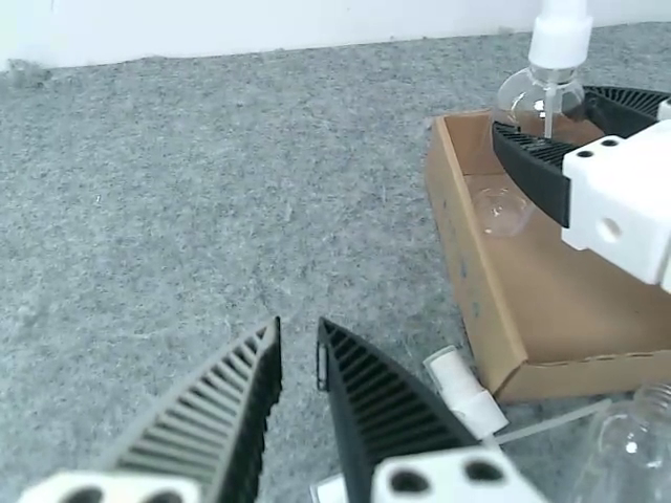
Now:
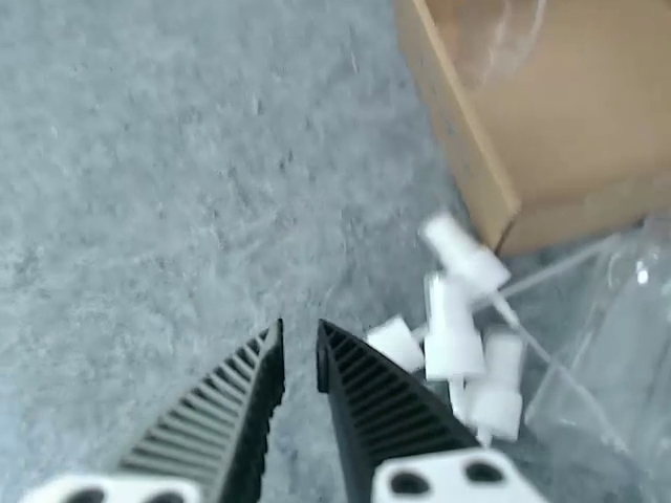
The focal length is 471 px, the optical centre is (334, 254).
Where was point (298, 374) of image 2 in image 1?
[282, 486]
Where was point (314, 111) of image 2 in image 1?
[341, 228]
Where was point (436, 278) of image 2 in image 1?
hidden
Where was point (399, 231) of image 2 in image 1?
[405, 356]
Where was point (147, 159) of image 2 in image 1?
[178, 241]
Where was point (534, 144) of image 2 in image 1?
[538, 298]
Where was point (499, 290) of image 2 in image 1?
[494, 435]
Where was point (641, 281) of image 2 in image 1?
[629, 451]
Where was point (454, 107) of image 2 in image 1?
[473, 254]
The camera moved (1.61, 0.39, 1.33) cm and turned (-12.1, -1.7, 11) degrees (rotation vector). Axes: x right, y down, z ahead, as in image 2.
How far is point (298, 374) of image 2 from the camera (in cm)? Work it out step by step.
Match in image 1: (282, 486)
Lens distortion: small
Without the rotation = (282, 486) rotated by (12.1, 1.7, -11) degrees = (332, 377)
Parallax in x = 332 - 298 = 34 px
Pixels from centre = 332 - 334 = -2 px
Depth = (focal length × move right - pixels from centre × move ahead) / parallax = (471 × 1.61 - (-2) × 1.33) / 34 = (758.31 - (-2.66)) / 34 = 760.97 / 34 = 22.4 cm
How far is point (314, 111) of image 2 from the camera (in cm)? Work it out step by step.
Match in image 1: (341, 228)
Lens distortion: small
Without the rotation = (341, 228) rotated by (12.1, 1.7, -11) degrees = (340, 124)
Parallax in x = 340 - 314 = 26 px
Pixels from centre = 340 - 334 = 6 px
Depth = (focal length × move right - pixels from centre × move ahead) / parallax = (471 × 1.61 - 6 × 1.33) / 26 = (758.31 - 7.98) / 26 = 750.33 / 26 = 28.9 cm
